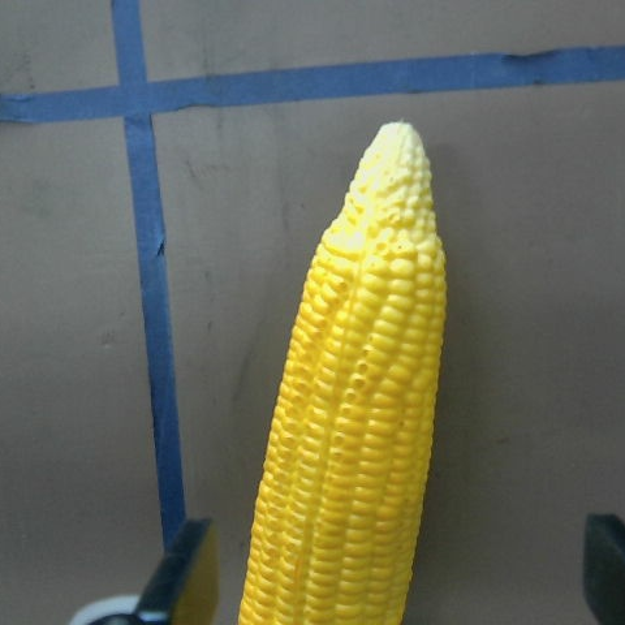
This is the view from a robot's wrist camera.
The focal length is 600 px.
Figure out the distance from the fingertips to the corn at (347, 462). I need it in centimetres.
Approximately 2.2 centimetres
